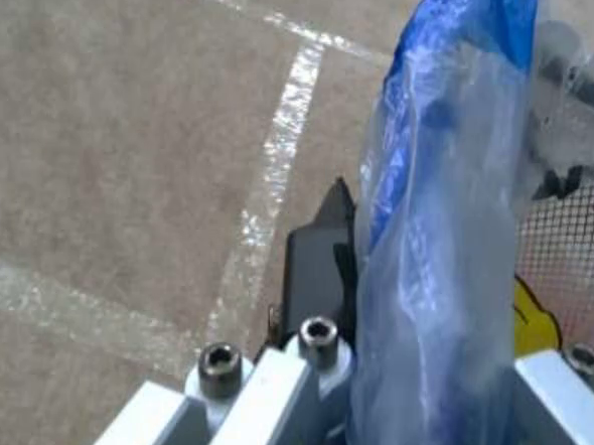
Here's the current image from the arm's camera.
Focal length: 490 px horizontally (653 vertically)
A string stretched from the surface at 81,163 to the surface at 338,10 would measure 0.62 m.
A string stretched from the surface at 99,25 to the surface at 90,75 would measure 0.11 m.
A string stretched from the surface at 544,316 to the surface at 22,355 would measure 0.41 m.
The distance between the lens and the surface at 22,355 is 0.43 m.
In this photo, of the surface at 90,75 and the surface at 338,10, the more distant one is the surface at 338,10.
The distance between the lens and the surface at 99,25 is 0.76 m.
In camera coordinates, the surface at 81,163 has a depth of 0.58 m.
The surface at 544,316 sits 0.20 m from the camera.
